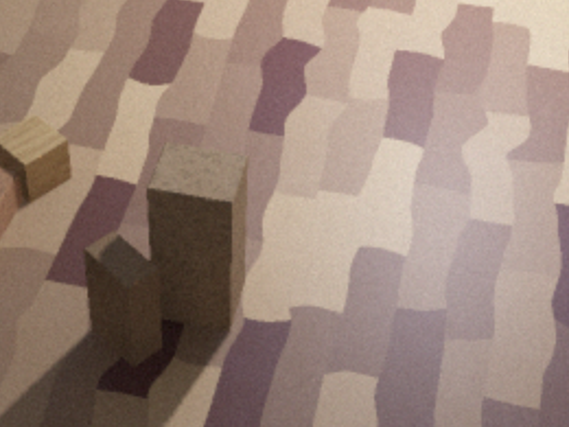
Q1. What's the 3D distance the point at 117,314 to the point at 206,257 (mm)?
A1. Approximately 63 millimetres.

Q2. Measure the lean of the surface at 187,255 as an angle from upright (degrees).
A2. Approximately 0°.

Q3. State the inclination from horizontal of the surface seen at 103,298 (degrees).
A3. Approximately 90°.

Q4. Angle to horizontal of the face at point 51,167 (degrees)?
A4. Approximately 90°.

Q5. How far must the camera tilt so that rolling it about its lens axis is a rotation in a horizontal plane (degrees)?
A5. Approximately 44°.

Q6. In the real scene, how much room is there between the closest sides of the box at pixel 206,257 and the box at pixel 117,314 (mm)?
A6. Approximately 11 millimetres.

